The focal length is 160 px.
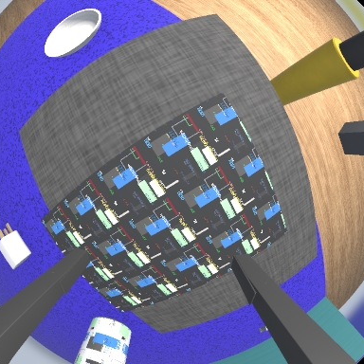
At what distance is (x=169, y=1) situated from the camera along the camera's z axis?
562mm

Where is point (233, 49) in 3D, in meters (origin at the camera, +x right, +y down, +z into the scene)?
(0.059, -0.147, 0.128)

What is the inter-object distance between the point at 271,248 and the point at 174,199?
0.140 m

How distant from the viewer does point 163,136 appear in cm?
13.1

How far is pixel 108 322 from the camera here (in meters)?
0.165

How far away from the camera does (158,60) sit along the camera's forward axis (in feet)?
0.417

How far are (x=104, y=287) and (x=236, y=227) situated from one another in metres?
0.176

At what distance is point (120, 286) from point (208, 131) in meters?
0.197

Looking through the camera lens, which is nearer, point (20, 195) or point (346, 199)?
point (20, 195)

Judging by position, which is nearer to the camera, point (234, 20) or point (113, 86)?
point (113, 86)

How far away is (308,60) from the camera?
0.186 m

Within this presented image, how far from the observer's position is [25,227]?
14.7cm

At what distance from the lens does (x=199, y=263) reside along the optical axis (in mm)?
153

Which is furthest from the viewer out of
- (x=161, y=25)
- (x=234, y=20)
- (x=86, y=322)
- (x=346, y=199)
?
(x=346, y=199)

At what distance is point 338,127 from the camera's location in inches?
29.82

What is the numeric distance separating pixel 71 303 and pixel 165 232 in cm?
24.5

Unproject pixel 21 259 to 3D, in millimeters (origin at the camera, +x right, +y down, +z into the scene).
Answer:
(-232, 113, 125)

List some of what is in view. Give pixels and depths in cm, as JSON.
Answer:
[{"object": "plug", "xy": [13, 246], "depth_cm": 12.4}, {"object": "can", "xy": [107, 338], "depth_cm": 13.5}, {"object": "bowl", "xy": [76, 35], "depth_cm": 10.7}, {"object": "book", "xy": [170, 210], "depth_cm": 14.2}]
